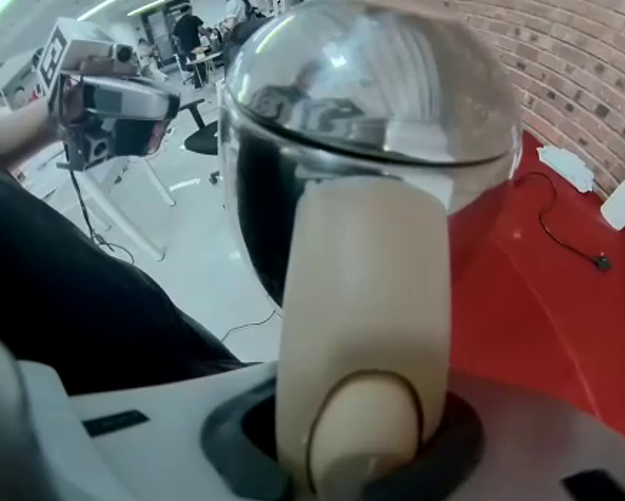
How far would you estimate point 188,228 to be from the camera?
4.677ft

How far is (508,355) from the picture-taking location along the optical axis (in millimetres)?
238

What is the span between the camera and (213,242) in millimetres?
1324

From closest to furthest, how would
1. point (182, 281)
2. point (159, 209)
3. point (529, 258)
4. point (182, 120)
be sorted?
point (529, 258) → point (182, 281) → point (159, 209) → point (182, 120)

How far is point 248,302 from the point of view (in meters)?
1.090

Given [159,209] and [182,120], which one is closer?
[159,209]

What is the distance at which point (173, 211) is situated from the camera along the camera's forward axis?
60.92 inches

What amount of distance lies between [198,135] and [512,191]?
5.162ft

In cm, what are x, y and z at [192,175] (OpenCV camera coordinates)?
(-107.9, -65.4, 177.5)

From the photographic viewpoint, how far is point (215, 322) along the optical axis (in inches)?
41.46

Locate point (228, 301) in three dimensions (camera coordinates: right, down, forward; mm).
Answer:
(-447, 266, 1108)

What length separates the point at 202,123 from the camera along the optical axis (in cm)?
128.1

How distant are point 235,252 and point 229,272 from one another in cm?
13.2

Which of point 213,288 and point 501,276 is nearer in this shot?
point 501,276

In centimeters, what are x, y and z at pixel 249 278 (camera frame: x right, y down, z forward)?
(-34.3, 15.1, 116.4)

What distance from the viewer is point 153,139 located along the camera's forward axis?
7.93 inches

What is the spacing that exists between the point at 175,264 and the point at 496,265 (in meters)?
1.543

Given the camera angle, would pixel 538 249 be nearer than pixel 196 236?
Yes

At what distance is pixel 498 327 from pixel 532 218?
0.834 feet

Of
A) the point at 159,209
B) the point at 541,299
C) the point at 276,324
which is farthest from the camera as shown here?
the point at 159,209

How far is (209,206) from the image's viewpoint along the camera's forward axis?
1511 millimetres

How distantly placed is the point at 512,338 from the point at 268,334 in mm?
950

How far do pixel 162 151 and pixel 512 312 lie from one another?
310.2 centimetres
